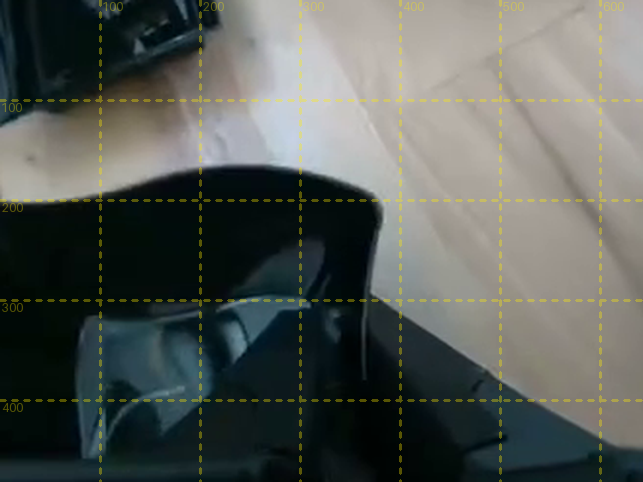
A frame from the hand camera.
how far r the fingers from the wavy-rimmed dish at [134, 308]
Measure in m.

~0.039 m

